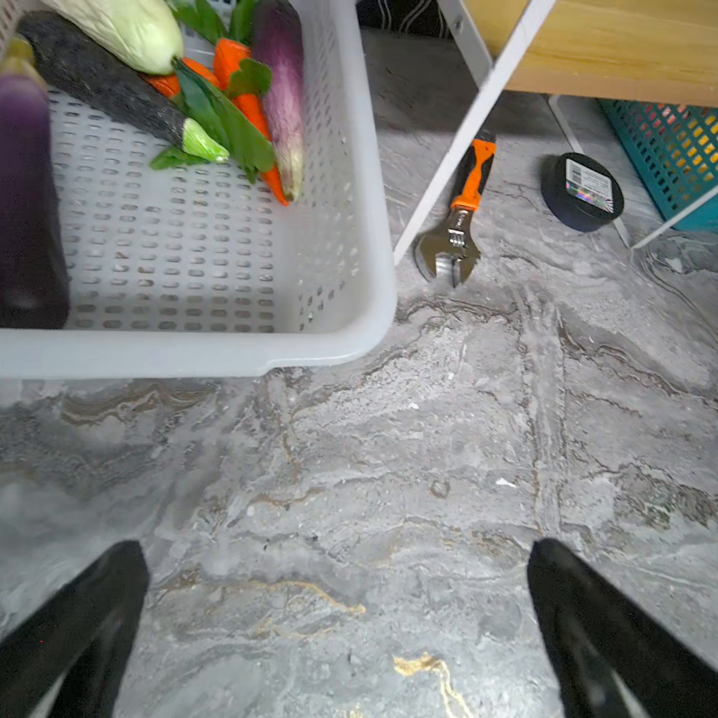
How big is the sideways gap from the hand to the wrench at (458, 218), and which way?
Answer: right 0.111 metres
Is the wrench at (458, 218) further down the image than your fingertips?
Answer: no
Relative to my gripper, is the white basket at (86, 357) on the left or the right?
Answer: left
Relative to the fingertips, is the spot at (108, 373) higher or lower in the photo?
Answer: higher
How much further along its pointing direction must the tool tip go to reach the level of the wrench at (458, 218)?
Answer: 0.304 metres
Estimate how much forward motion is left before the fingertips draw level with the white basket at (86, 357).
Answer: 0.068 metres
